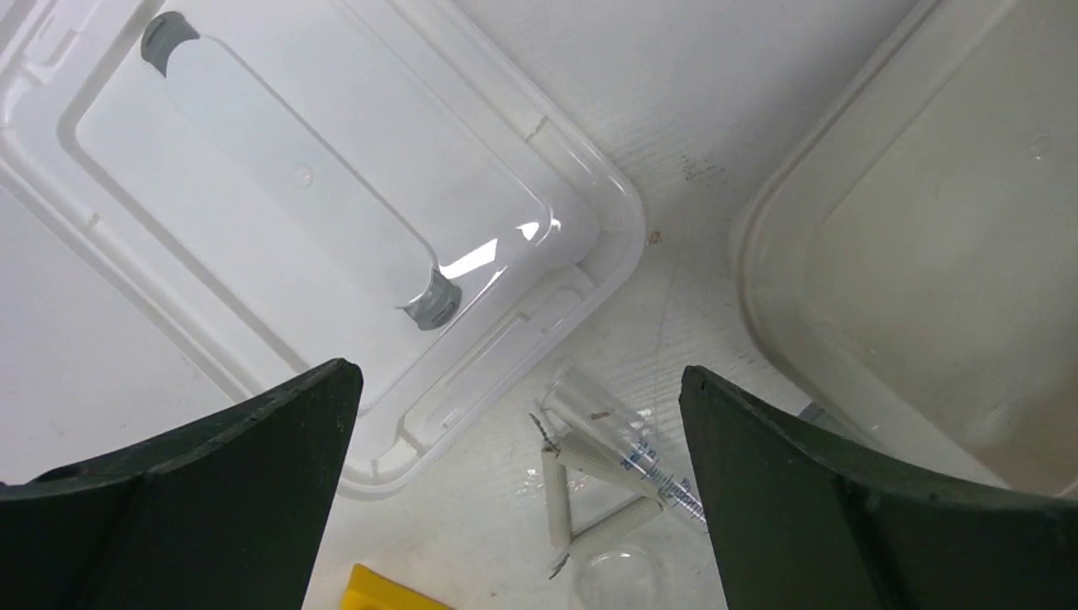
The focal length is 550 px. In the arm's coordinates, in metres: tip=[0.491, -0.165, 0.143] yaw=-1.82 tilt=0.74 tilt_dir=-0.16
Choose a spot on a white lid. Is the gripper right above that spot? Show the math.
White lid: at (331, 184)
Spot straight below the gripper: (549, 309)
Offset right in the image ~ -0.109 m
Offset up in the image ~ 0.060 m
Image right, in the arm's axes = (cos(yaw), sin(yaw)) = (cos(-1.82), sin(-1.82)) = (-0.247, -0.969)
Image up, in the arm's axes = (-sin(yaw), cos(yaw)) = (0.969, -0.247)
Move = offset right * image right + offset up * image up = -0.109 * (-0.247, -0.969) + 0.060 * (0.969, -0.247) = (0.085, 0.091) m
New position = tip + move = (0.491, -0.165) + (0.085, 0.091) = (0.576, -0.074) m
Length of the move = sqrt(0.085**2 + 0.091**2) = 0.125 m
Lined up (within 0.02 m)? 0.125 >= 0.02, so no
